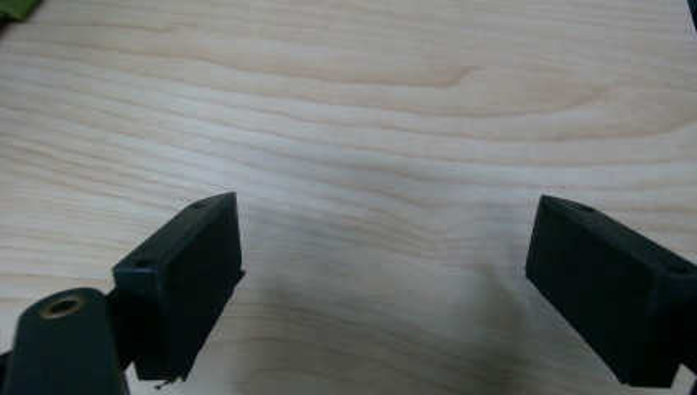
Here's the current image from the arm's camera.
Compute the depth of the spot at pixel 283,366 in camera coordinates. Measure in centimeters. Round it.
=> 10 centimeters.
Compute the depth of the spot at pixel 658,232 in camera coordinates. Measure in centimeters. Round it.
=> 11 centimeters.
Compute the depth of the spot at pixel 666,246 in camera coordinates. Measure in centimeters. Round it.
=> 11 centimeters.
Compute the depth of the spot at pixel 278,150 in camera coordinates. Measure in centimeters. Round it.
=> 13 centimeters.
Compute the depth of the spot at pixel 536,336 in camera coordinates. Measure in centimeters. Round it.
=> 10 centimeters.
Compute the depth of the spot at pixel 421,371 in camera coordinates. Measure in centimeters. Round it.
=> 10 centimeters.
